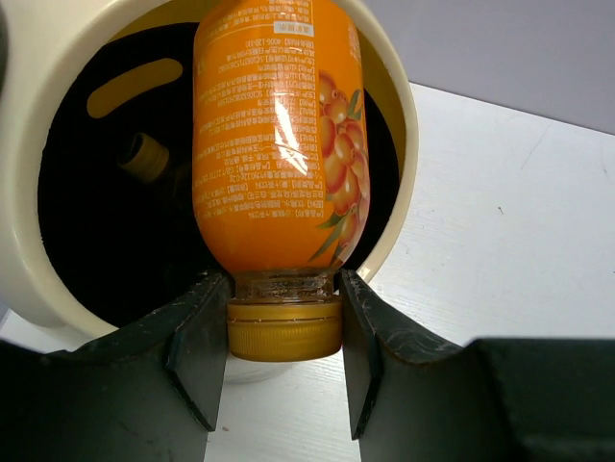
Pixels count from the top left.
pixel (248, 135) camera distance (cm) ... 12
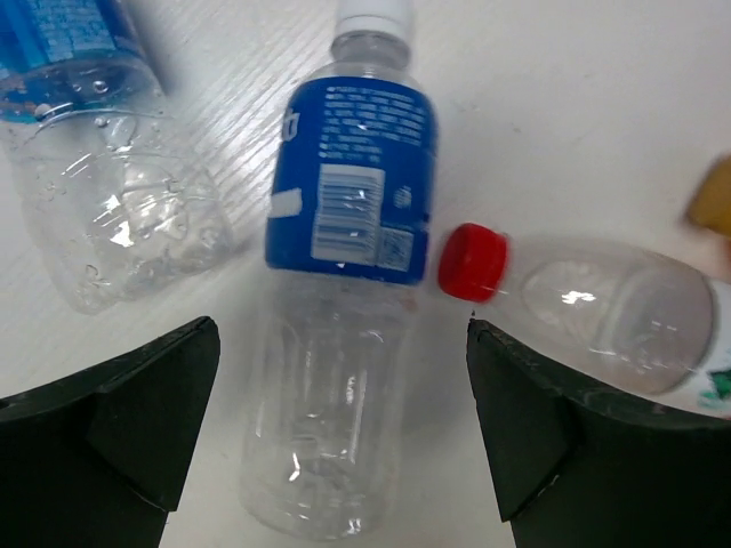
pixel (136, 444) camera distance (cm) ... 10
